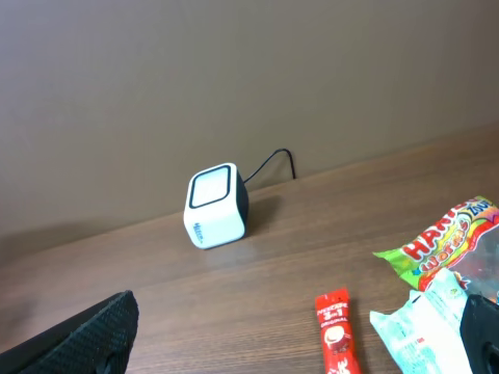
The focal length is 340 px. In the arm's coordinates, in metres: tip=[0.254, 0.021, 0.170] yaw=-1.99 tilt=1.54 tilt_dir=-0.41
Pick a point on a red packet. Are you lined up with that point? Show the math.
Red packet: at (338, 341)
Where the gripper would land if lowered vertically: below the image
Error right in the image ≈ -0.024 m
Error up in the image ≈ 0.124 m
Image right, in the arm's axes = (cos(yaw), sin(yaw)) = (cos(-1.99), sin(-1.99)) = (-0.407, -0.913)
Image up, in the arm's axes = (-sin(yaw), cos(yaw)) = (0.913, -0.407)
Move = error right × image right + error up × image up = -0.024 × (-0.407, -0.913) + 0.124 × (0.913, -0.407) = (0.123, -0.029) m
New position = tip + move = (0.254, 0.021) + (0.123, -0.029) = (0.377, -0.008) m
Distance to move = √(0.123² + (-0.029)²) = 0.126 m
Lined up (within 0.02 m)? 0.126 ≥ 0.02, so no
